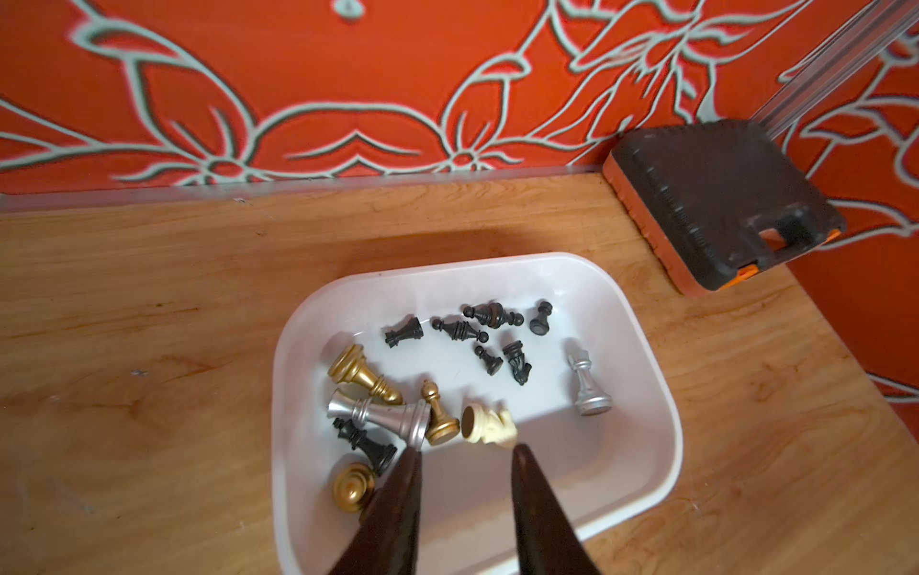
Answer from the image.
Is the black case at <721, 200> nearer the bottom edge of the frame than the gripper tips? no
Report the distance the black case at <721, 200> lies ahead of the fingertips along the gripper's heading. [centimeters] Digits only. 29.5
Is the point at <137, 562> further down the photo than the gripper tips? yes
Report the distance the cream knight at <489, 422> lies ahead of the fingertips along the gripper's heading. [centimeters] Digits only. 10.0
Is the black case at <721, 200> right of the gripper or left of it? right
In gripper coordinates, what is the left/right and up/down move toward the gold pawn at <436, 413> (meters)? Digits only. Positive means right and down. -0.020, 0.092
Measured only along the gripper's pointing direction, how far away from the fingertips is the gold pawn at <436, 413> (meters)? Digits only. 0.098
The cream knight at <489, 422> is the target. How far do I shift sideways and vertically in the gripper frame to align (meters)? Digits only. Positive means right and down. 0.018, 0.103
